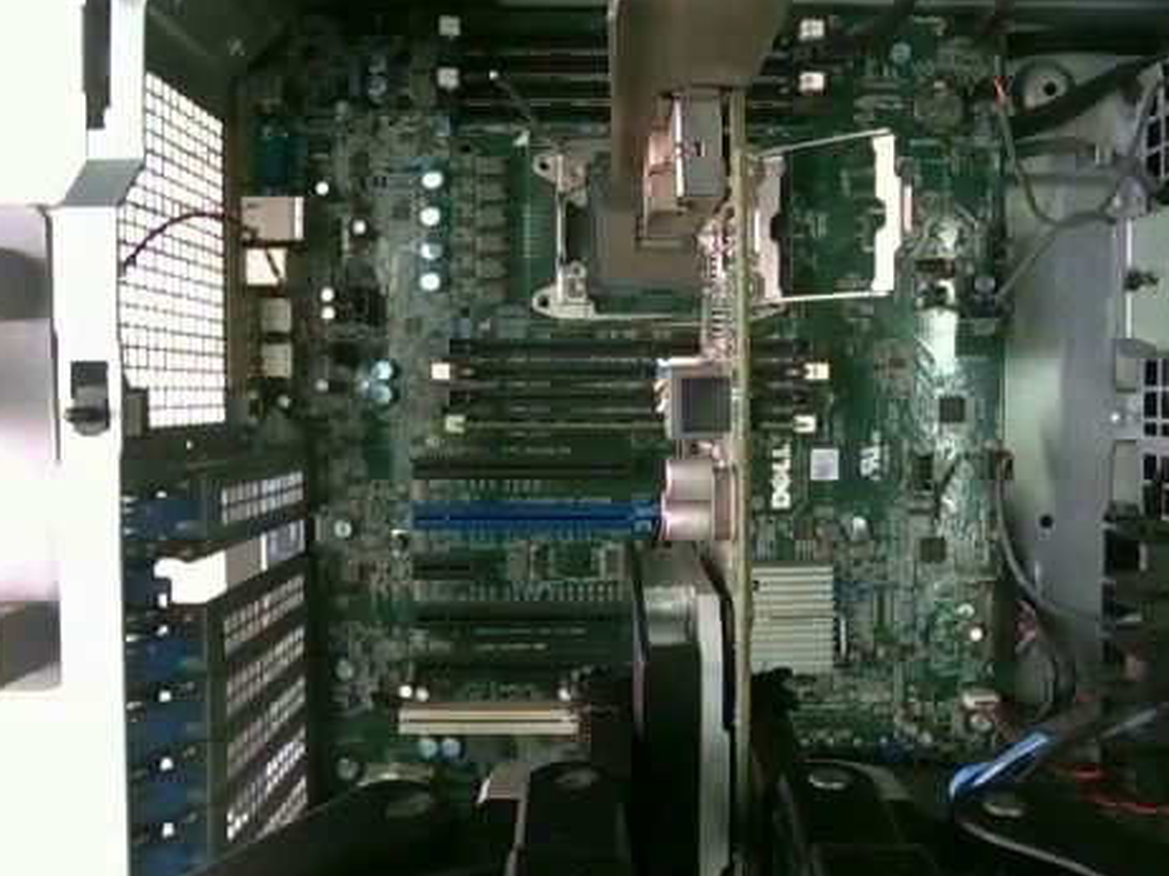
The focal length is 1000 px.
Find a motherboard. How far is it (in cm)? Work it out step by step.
Pixel: (493, 372)
Edges: (279, 401), (1001, 393)
Size in pixels = sqrt((1001 - 279)^2 + (401 - 393)^2) = 722 px
Real size ≈ 29.3 cm
Distance = focal length * real size / size in pixels = 1000 * 29.3 / 722 = 40.6 cm
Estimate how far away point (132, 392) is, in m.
0.269
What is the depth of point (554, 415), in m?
0.405
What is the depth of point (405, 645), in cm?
40.8
